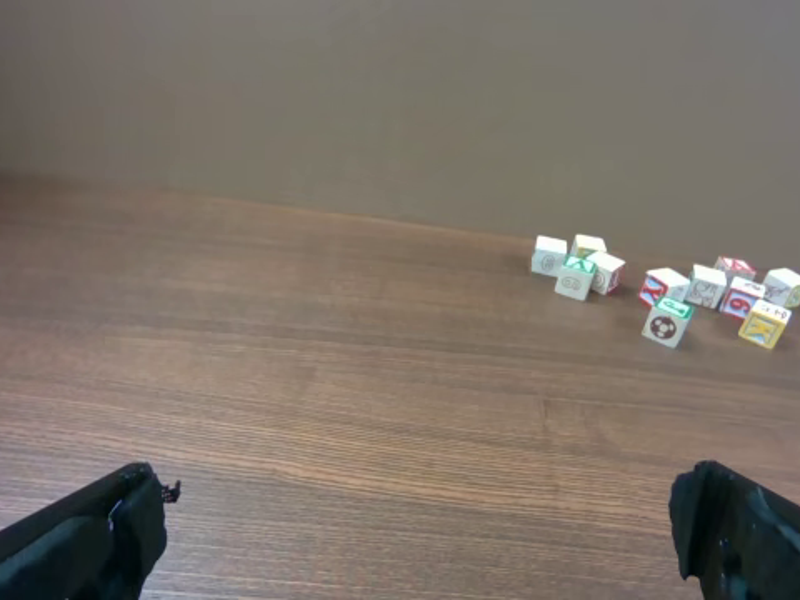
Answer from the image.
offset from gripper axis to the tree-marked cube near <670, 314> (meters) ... right: 0.209 / down: 0.141
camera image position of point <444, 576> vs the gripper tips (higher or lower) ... lower
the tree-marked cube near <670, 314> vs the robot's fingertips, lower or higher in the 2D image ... higher
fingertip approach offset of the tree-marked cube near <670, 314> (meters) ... 0.339
